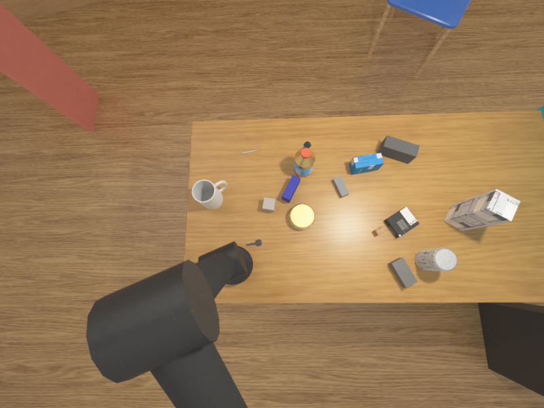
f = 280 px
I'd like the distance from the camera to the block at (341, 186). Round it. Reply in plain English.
95 centimetres or so.
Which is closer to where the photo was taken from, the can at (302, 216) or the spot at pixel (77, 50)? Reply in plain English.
Going with the can at (302, 216).
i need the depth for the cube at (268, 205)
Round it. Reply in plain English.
Roughly 93 centimetres.
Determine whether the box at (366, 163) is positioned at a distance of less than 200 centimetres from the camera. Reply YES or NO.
YES
